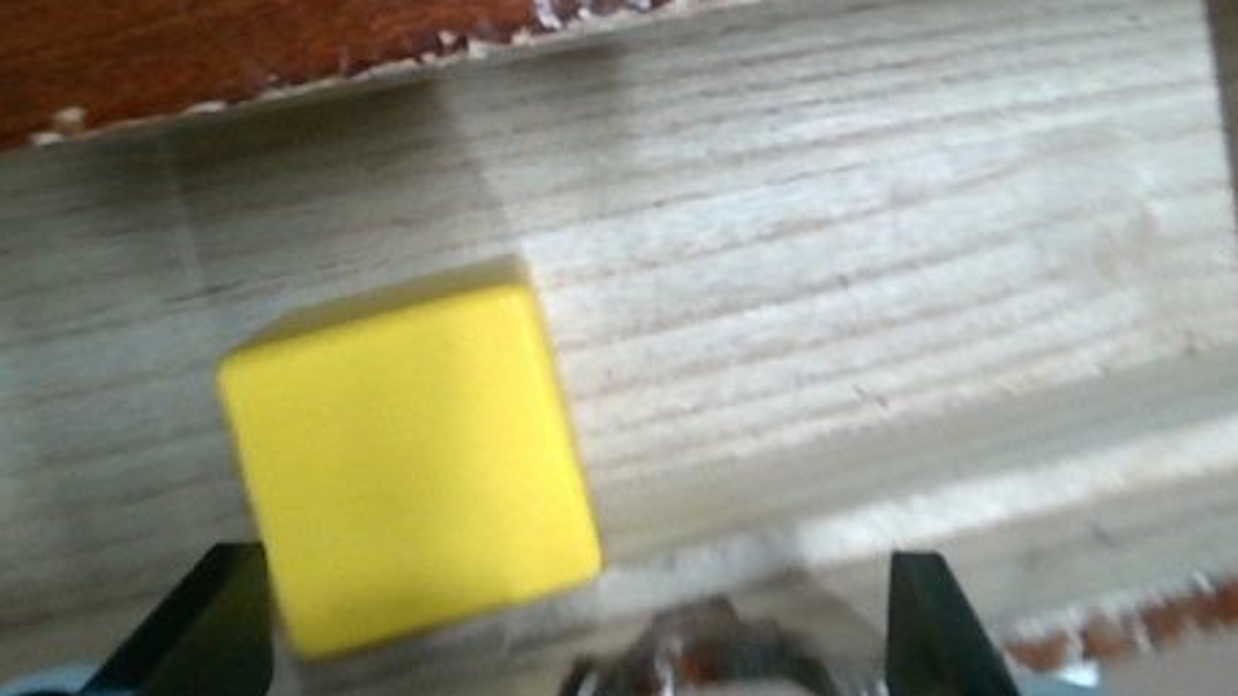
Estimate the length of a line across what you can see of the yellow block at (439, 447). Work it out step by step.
True span: about 4.7 cm
Opposite edges: (253, 500), (563, 413)
Span in pixels = sqrt((563 - 253)^2 + (500 - 413)^2) = 322 px
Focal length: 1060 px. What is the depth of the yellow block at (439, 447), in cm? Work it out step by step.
Depth = focal length * true span / span in pixels = 1060 * 4.7 / 322 = 15.5 cm
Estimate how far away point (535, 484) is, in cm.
16.1
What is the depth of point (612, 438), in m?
0.214
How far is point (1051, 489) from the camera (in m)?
0.185
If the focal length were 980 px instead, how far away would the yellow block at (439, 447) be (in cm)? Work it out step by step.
Depth = focal length * true span / span in pixels = 980 * 4.7 / 322 = 14.3 cm
